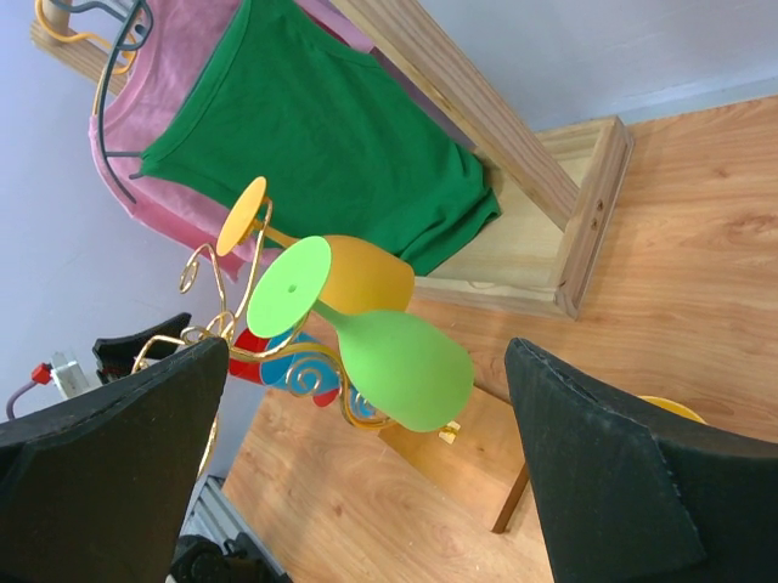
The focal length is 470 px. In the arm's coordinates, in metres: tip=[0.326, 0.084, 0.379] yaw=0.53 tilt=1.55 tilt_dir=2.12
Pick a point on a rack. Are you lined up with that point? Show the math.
Rack: at (554, 179)
Spot straight below the gripper: (707, 533)
Error right in the image: about 0.006 m (as if seen from straight overhead; perspective puts the point's pixel left of the landing spot)
Error up in the image: about 0.325 m
Image right, in the arm's axes = (cos(yaw), sin(yaw)) = (cos(0.53), sin(0.53)) = (0.863, 0.506)
Image up, in the arm's axes = (-sin(yaw), cos(yaw)) = (-0.506, 0.863)
Move = error right * image right + error up * image up = 0.006 * (0.863, 0.506) + 0.325 * (-0.506, 0.863) = (-0.159, 0.284) m
New position = tip + move = (0.326, 0.084) + (-0.159, 0.284) = (0.167, 0.368) m
Distance to move = sqrt((-0.159)^2 + 0.284^2) = 0.325 m
Lined up (within 0.02 m)? 0.325 >= 0.02, so no
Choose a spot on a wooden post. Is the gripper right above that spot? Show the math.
Wooden post: at (398, 24)
Spot straight below the gripper: (707, 533)
Error right in the image: about -0.007 m
Error up in the image: about 0.307 m
Image right, in the arm's axes = (cos(yaw), sin(yaw)) = (cos(0.53), sin(0.53)) = (0.863, 0.506)
Image up, in the arm's axes = (-sin(yaw), cos(yaw)) = (-0.506, 0.863)
Move = error right * image right + error up * image up = -0.007 * (0.863, 0.506) + 0.307 * (-0.506, 0.863) = (-0.161, 0.261) m
New position = tip + move = (0.326, 0.084) + (-0.161, 0.261) = (0.165, 0.345) m
Distance to move = sqrt((-0.161)^2 + 0.261^2) = 0.307 m
Lined up (within 0.02 m)? 0.307 >= 0.02, so no
